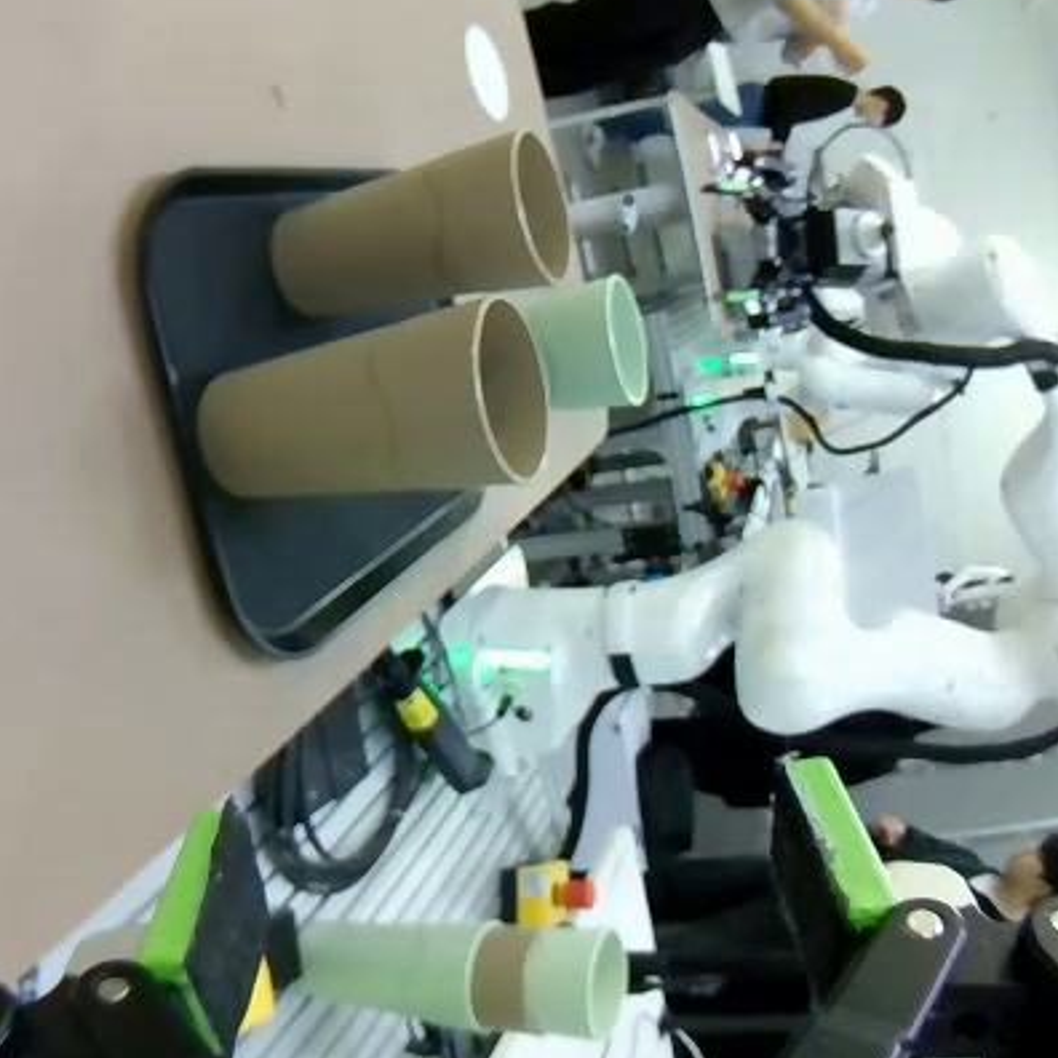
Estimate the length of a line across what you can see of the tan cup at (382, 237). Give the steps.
Physical span ≈ 16.9 cm
Opposite edges: (274, 260), (565, 201)
Span in the image = √((565 − 274)² + (260 − 201)²) = 297 px
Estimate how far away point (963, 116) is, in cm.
420.3
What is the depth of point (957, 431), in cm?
439.2
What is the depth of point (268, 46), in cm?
57.4
